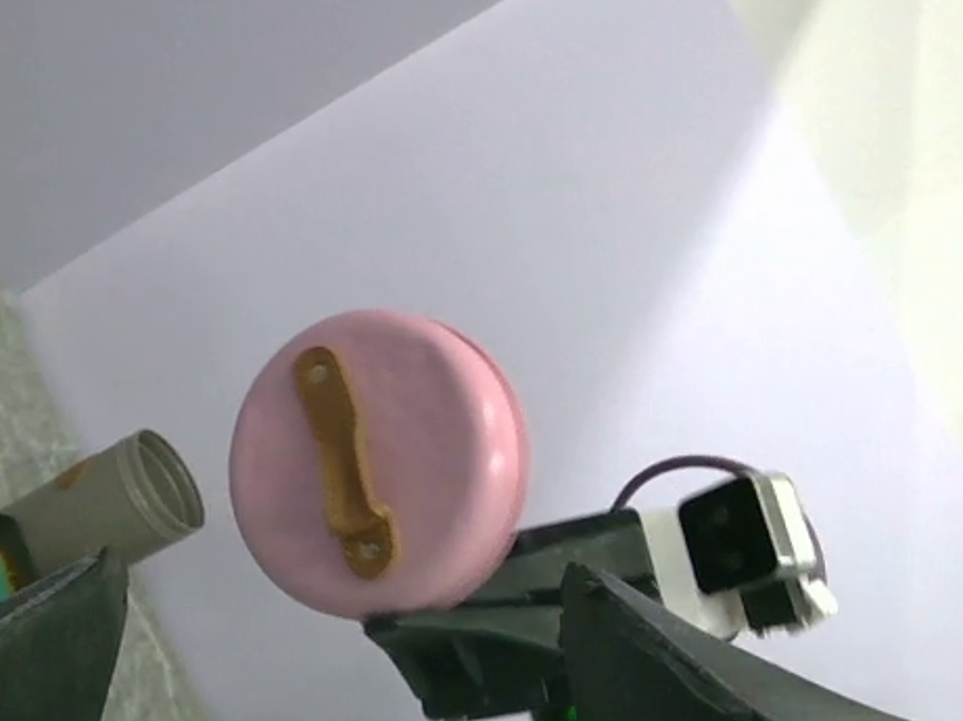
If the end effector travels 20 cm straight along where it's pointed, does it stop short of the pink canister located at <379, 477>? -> No
